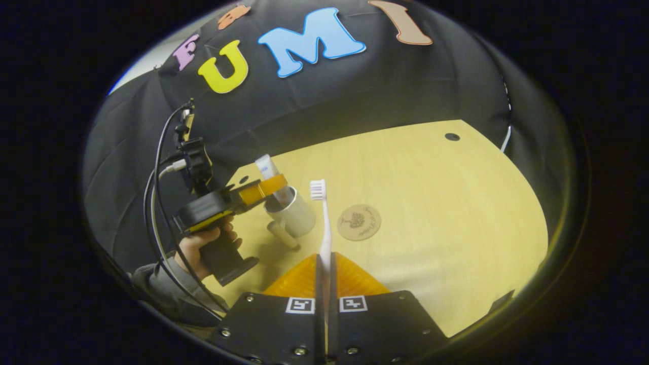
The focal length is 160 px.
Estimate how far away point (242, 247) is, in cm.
32.3
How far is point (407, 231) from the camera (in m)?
0.23
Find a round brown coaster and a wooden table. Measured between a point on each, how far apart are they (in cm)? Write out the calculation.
Round brown coaster: at (359, 222), depth ≈ 27.5 cm
Wooden table: at (446, 202), depth ≈ 23.7 cm
Difference in the image plane ≈ 16.7 cm
Depth difference = 27.5 - 23.7 = 3.8 cm
Total distance = √(difference in the image plane² + depth difference²) = √(16.7² + 3.8²) = 17.1 cm
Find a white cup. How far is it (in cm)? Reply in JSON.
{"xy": [297, 219], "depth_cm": 26.6}
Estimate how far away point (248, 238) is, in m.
0.34
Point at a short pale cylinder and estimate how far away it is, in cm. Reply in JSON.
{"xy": [283, 235], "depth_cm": 22.9}
